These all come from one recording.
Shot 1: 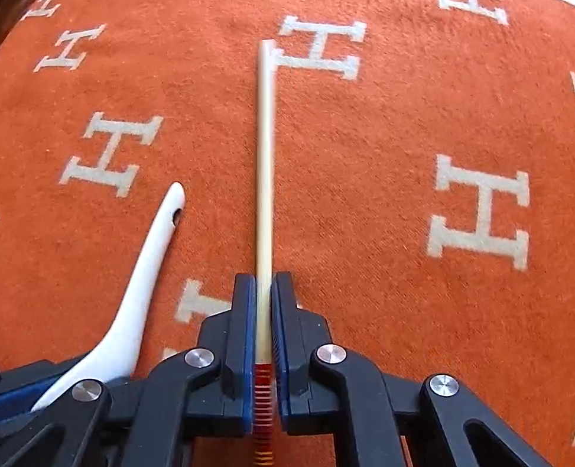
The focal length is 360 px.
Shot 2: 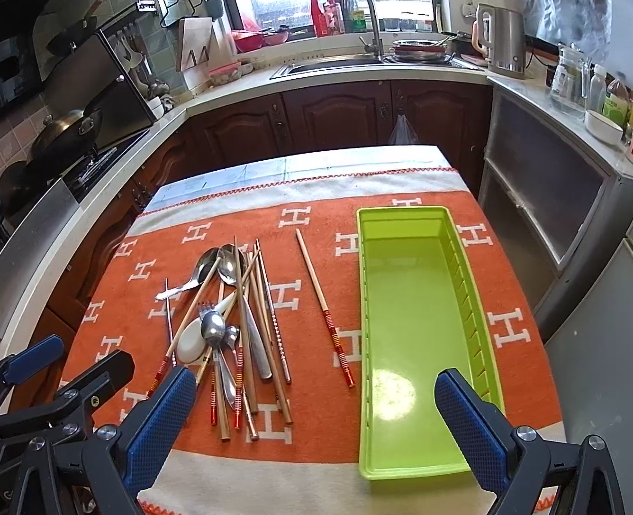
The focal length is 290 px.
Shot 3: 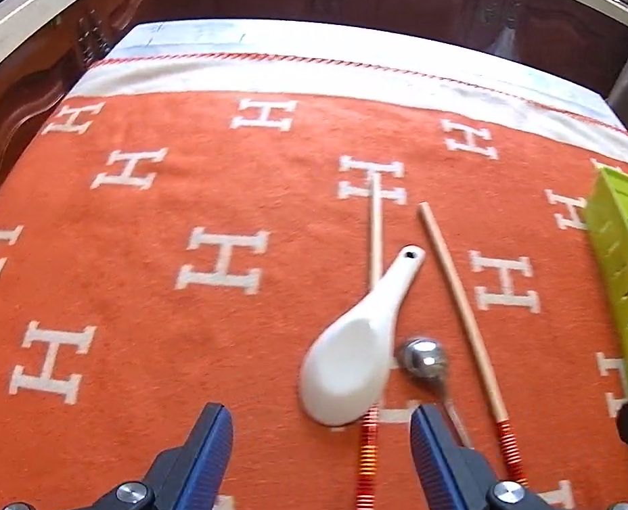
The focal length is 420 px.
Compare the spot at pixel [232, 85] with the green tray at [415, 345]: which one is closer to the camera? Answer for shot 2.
The green tray at [415, 345]

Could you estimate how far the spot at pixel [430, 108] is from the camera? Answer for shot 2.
89 cm

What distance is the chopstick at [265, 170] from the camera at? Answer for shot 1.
15 cm

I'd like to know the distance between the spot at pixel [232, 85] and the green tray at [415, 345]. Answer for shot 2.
117 cm

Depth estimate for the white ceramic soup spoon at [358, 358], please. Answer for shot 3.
19 cm

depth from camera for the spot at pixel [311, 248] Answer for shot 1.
14 cm

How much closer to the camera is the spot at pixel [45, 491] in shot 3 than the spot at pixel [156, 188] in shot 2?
60 cm

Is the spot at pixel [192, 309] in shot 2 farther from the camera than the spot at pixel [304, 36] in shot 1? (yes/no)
Yes

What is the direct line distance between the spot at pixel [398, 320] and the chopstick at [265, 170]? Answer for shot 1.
8 cm

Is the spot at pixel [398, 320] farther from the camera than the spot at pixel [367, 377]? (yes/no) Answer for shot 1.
Yes

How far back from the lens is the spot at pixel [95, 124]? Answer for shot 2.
60 cm

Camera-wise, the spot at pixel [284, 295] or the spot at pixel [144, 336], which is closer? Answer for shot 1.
The spot at pixel [284, 295]

